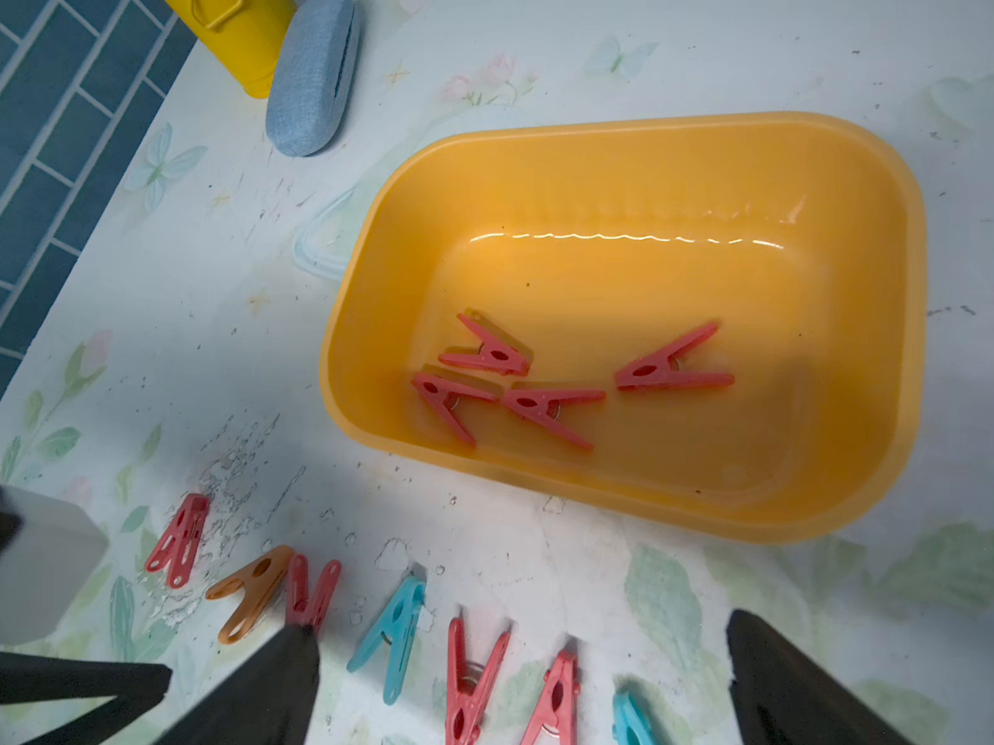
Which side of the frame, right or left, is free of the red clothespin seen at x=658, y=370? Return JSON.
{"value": "left"}
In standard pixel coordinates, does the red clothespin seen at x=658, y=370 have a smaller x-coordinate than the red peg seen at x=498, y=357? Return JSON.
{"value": "no"}
